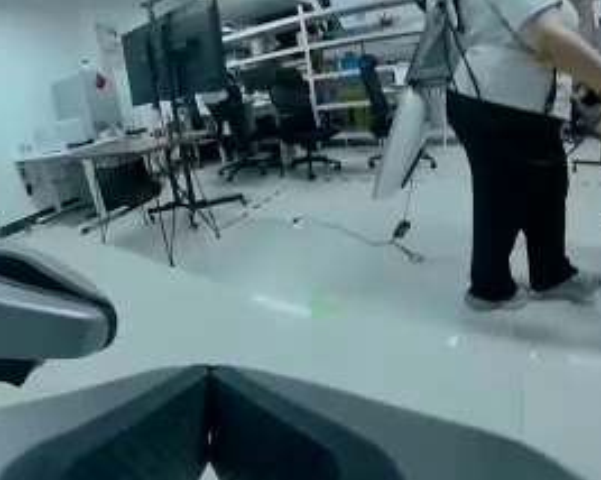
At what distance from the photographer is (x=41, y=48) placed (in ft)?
8.064

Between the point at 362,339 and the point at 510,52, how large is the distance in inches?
39.98

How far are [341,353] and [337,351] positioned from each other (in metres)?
0.018

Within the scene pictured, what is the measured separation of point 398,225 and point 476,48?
123.5cm

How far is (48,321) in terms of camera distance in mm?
126

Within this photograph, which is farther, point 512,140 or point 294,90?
point 294,90

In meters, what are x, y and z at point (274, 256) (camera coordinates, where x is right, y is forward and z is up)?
(-0.138, 1.862, -0.093)

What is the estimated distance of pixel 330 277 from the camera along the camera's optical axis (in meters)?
1.649

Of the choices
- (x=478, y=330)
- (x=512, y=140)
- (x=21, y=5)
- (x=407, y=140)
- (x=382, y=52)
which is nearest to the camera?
(x=512, y=140)

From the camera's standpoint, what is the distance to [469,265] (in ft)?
5.282

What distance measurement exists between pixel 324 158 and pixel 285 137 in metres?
0.452

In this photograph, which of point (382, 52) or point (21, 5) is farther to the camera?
point (382, 52)

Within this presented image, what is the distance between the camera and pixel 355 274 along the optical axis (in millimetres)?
1647

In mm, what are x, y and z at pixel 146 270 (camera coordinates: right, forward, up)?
(-880, 1823, -192)

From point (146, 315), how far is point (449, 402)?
1.229 meters

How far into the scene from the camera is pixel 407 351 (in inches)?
46.08

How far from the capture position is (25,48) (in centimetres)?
231.4

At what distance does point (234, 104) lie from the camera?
3.101 metres

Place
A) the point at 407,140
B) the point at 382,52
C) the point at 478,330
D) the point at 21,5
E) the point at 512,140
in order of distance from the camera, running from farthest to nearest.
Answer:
the point at 382,52
the point at 21,5
the point at 478,330
the point at 407,140
the point at 512,140

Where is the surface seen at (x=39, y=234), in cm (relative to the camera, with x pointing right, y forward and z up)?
(-237.7, 250.8, 0.0)

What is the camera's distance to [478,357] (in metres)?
1.102

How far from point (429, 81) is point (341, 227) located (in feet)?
3.930

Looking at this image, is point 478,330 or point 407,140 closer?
point 407,140
